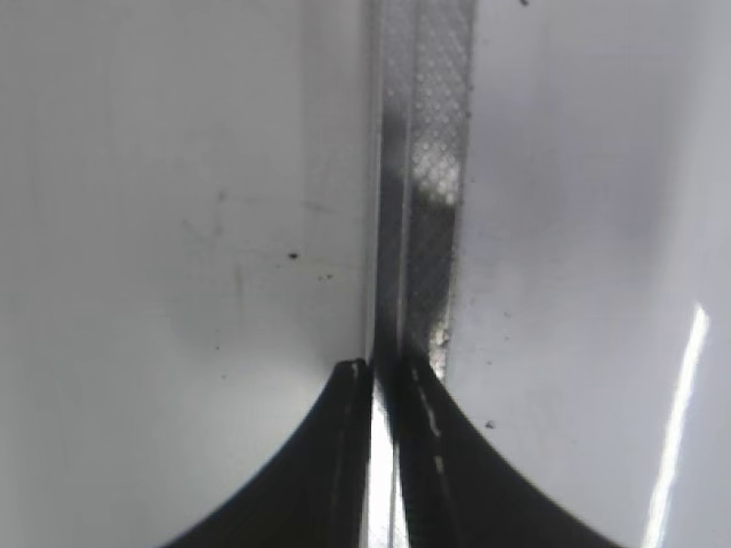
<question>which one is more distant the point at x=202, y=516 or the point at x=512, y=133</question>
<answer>point at x=202, y=516</answer>
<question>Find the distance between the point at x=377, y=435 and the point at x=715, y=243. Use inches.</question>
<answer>3.1</answer>
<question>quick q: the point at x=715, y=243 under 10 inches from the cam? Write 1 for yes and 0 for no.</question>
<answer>1</answer>
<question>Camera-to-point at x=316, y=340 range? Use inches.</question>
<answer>4.3</answer>
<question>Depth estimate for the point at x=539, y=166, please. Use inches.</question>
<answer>4.0</answer>
